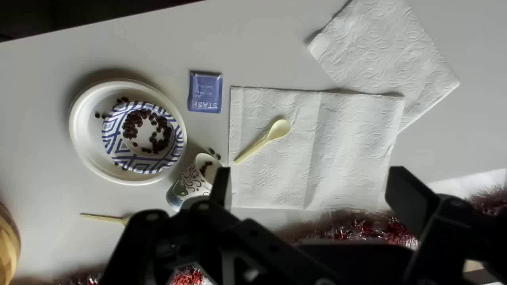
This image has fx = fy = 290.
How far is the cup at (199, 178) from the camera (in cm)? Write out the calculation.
Real span: about 13.3 cm
Endpoints: (174, 209), (216, 159)
Apparent span = sqrt((216 - 174)^2 + (209 - 159)^2) = 65 px
Distance = focal length * real span / apparent span = 290 * 13.3 / 65 = 59.3 cm
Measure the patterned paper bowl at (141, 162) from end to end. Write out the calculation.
Real span: about 15.3 cm
Endpoints: (103, 122), (181, 153)
Apparent span = sqrt((181 - 103)^2 + (153 - 122)^2) = 84 px
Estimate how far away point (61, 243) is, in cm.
69.0
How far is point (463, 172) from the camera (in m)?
0.673
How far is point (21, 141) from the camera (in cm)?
58.5
